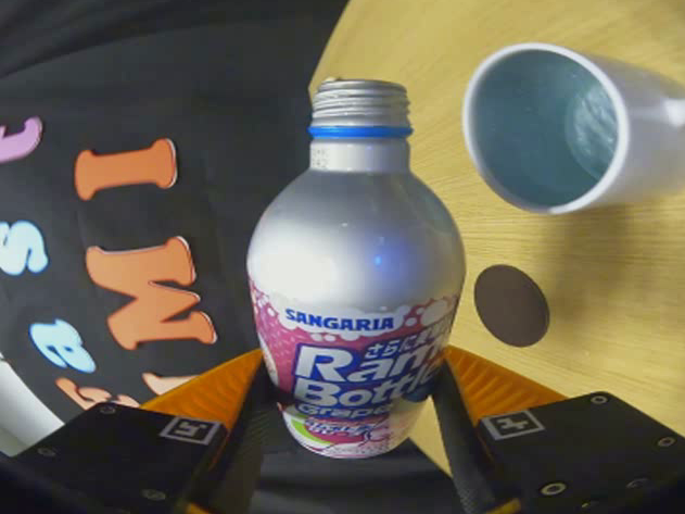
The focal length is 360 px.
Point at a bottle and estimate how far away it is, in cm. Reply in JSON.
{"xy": [356, 250], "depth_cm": 7.7}
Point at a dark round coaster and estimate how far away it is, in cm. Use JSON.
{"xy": [510, 304], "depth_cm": 22.0}
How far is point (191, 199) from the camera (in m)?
0.679
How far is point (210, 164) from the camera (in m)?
0.676
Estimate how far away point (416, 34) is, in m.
0.255
